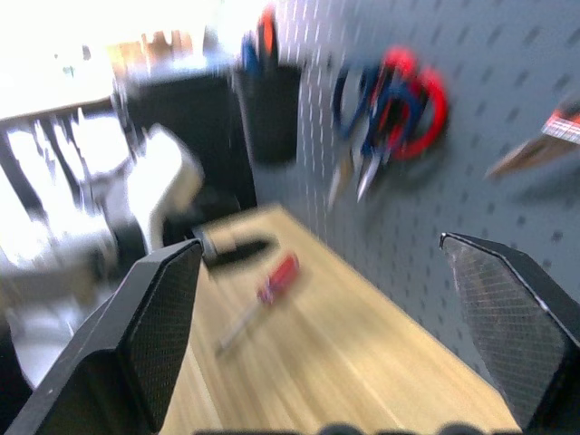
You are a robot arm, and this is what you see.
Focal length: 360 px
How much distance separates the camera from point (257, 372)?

35.7 centimeters

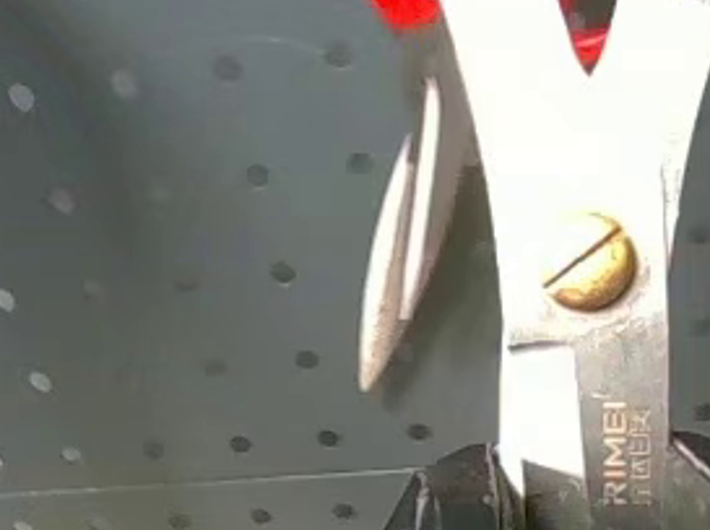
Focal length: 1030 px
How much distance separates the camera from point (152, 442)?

28.9 centimeters

